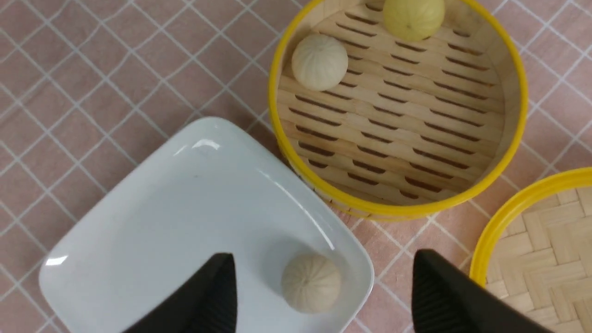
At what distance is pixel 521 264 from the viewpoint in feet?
1.252

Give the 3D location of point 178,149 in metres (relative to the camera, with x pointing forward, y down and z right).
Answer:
(0.408, -0.024, -0.123)

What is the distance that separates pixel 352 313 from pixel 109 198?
0.249 m

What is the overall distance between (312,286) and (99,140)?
10.38 inches

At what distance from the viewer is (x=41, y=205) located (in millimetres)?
418

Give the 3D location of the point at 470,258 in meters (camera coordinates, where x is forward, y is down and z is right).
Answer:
(0.394, 0.079, 0.155)

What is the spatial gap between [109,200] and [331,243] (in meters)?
0.214

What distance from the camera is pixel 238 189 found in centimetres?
40.9

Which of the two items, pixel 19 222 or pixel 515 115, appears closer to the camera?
pixel 515 115

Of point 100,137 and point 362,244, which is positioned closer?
point 362,244

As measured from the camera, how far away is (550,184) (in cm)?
37.1

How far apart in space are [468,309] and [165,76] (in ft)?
1.383

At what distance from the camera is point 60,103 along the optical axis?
0.439 metres

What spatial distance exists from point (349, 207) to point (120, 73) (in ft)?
0.916

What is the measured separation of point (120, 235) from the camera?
0.405 metres

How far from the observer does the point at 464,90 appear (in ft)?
1.316

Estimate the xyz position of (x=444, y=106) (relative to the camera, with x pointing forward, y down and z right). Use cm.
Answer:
(39.8, -6.4, 13.2)

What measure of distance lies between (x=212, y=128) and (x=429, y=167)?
0.683ft

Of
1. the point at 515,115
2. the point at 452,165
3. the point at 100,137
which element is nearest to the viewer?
the point at 515,115

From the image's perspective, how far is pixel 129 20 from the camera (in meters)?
0.457

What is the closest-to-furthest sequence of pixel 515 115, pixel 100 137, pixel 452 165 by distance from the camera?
pixel 515 115 < pixel 452 165 < pixel 100 137

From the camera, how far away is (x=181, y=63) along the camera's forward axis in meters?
0.445

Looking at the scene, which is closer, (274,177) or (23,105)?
(274,177)
